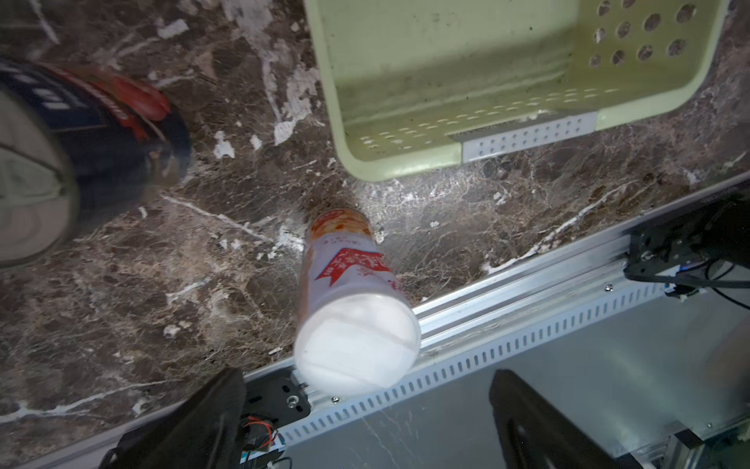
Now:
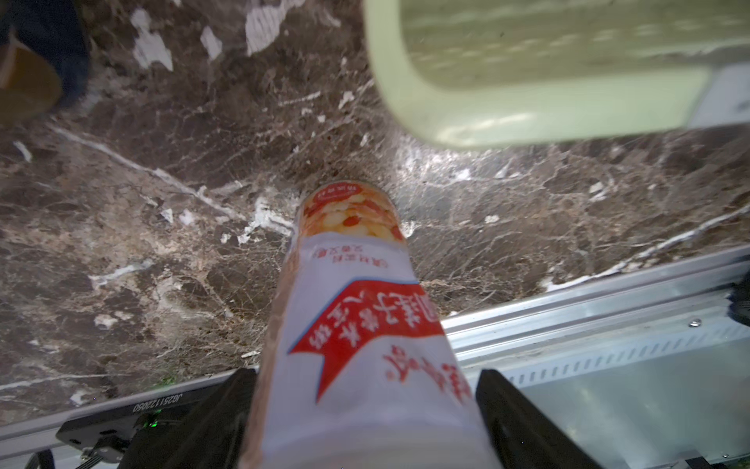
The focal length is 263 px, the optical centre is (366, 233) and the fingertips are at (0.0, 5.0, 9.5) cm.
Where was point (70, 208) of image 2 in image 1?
[163, 246]
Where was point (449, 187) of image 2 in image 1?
[401, 206]
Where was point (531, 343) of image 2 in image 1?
[490, 320]
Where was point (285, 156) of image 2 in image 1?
[297, 198]
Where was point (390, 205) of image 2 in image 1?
[364, 220]
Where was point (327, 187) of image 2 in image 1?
[324, 213]
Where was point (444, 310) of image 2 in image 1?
[417, 297]
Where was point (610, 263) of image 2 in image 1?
[527, 247]
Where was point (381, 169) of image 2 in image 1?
[356, 199]
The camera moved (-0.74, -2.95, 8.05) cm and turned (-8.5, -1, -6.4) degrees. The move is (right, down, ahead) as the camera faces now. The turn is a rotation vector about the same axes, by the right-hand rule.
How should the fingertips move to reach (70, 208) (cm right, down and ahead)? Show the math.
Same point in image 1: (163, 246)
Lens distortion: small
With the camera's turn undone = (163, 246) rotated by (8.5, 1, 6.4) degrees = (170, 185)
Disparity in x = 170 - 70 = 100 px
Pixels from centre = 170 - 366 = -196 px
Depth = (focal length · move right - pixels from centre · move ahead) / disparity = (263 · (-0.74) - (-196) · 8.05) / 100 = (-194.62 - (-1577.8)) / 100 = 1383.18 / 100 = 13.8 cm
Right of the camera = (x - centre x) · depth / focal length = (70 - 366) · 13.8 / 263 = -15.5 cm
Down from the camera = (y - centre y) · depth / focal length = (208 - 233) · 13.8 / 263 = -1.3 cm
Offset = (right, down, depth) - fingertips = (-15.5, -1.3, 13.8) - (0.0, 5.0, 9.5) = (-15.5, -6.3, 4.3) cm
Is that point where the fingertips would close? no
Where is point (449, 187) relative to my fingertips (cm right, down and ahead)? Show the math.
Same point in image 1: (401, 206)
Lens distortion: small
With the camera's turn undone = (401, 206) rotated by (8.5, 1, 6.4) degrees = (412, 170)
Disparity in x = 412 - 449 = -37 px
Pixels from centre = 412 - 366 = 46 px
Depth = (focal length · move right - pixels from centre · move ahead) / disparity = (263 · (-0.74) - 46 · 8.05) / (-37) = (-194.62 - 370.3) / (-37) = -564.92 / (-37) = 15.3 cm
Right of the camera ≈ 4.8 cm
Down from the camera ≈ -2.5 cm
Offset = (right, down, depth) - fingertips = (4.8, -2.5, 15.3) - (0.0, 5.0, 9.5) = (4.8, -7.5, 5.8) cm
Is that point where the fingertips would close? no
